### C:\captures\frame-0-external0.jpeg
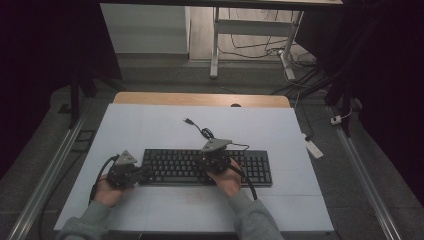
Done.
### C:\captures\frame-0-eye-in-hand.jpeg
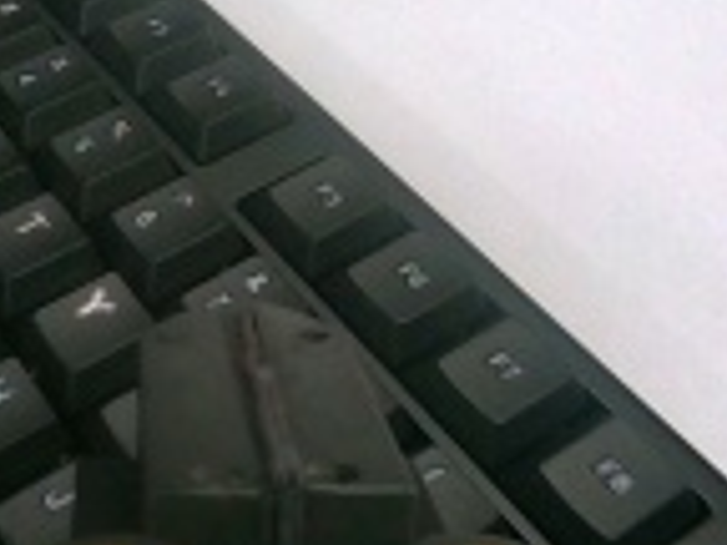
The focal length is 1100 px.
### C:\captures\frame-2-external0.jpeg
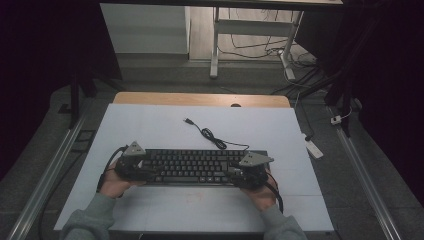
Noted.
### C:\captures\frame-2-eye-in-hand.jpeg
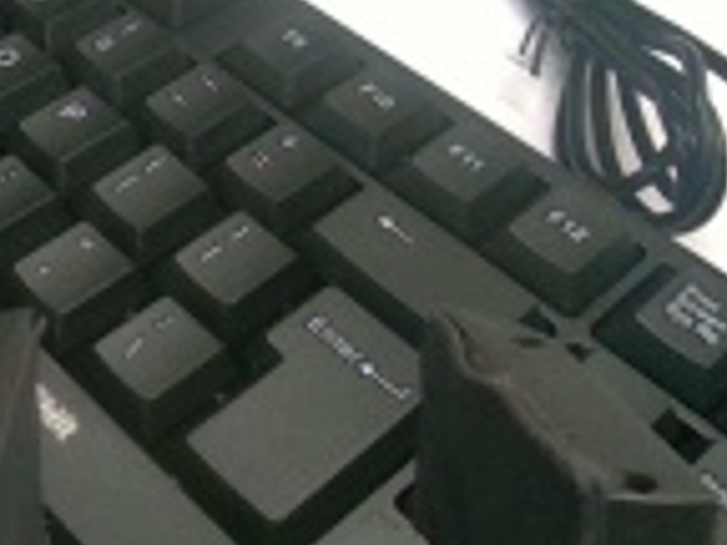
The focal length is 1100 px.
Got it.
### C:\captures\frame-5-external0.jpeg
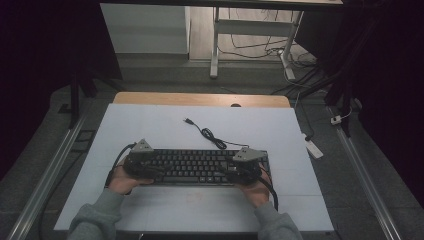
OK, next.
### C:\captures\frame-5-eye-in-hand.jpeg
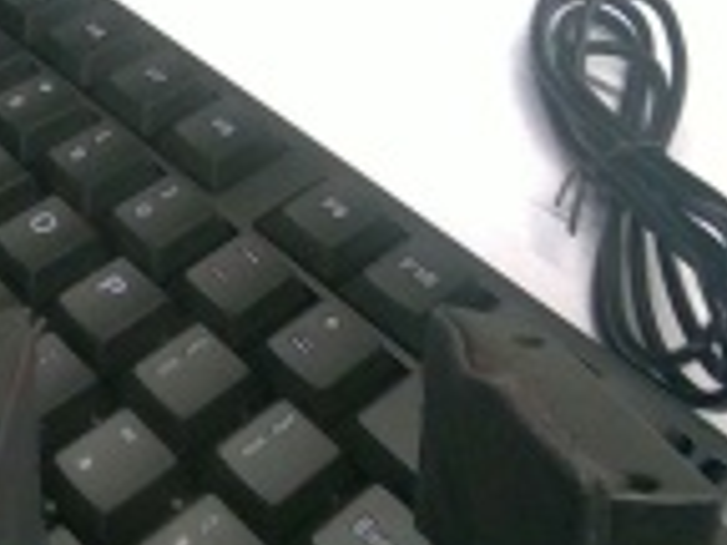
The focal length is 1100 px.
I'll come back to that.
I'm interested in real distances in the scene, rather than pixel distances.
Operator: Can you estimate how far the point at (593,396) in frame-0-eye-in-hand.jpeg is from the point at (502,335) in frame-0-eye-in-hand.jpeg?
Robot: 0.014 m
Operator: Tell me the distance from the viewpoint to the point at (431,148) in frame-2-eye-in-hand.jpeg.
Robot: 0.179 m
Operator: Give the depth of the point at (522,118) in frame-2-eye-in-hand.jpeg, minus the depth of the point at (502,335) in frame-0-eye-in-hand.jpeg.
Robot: 0.069 m
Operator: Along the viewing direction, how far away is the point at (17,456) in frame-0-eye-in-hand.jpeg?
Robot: 0.135 m
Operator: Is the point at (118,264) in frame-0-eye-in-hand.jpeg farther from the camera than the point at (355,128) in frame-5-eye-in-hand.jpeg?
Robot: no
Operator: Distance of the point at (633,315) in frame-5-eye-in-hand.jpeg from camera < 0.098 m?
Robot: no
